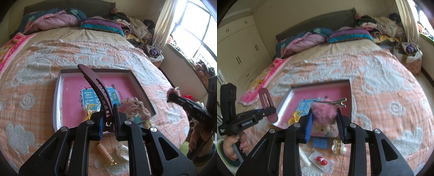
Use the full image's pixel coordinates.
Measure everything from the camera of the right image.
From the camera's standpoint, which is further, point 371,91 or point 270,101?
point 371,91

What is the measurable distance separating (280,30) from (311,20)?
3.318 feet

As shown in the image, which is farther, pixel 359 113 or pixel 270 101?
pixel 359 113

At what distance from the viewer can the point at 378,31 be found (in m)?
0.935

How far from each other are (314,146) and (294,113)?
160 mm

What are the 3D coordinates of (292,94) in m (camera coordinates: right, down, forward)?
(-0.173, 0.030, 0.416)

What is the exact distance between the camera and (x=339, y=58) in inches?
22.63

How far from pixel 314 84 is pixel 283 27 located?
7.889 ft

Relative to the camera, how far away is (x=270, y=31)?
1.673m

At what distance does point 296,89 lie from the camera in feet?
1.378

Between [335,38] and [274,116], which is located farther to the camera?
[335,38]

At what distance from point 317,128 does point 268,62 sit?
2993 mm

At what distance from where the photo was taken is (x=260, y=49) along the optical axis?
186.8 centimetres

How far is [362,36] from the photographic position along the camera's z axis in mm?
830

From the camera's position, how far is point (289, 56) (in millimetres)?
1249

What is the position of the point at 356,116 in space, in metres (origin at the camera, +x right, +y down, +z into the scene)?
(0.099, 0.086, 0.239)

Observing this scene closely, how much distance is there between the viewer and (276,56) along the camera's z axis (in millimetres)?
1272
